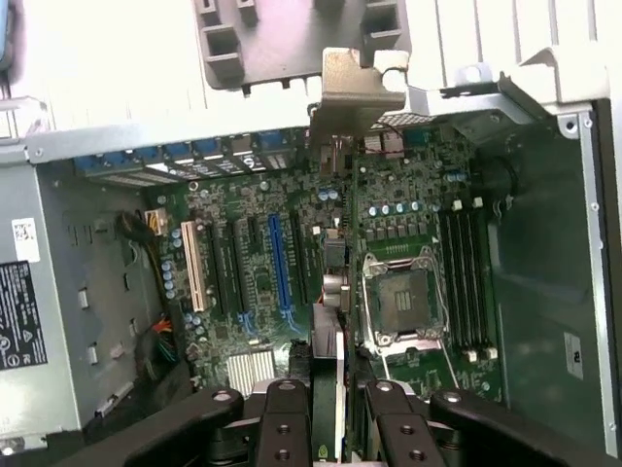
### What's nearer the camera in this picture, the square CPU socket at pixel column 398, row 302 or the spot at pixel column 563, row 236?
The spot at pixel column 563, row 236.

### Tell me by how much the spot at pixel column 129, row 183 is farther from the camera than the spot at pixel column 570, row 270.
Around 0.065 metres.

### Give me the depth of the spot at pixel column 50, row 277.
Around 0.226 metres.

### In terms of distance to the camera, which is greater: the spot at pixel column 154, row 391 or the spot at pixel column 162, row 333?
The spot at pixel column 162, row 333.

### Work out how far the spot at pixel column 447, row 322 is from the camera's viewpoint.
Around 0.375 metres.

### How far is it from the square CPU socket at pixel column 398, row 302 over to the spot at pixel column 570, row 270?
Around 0.157 metres.

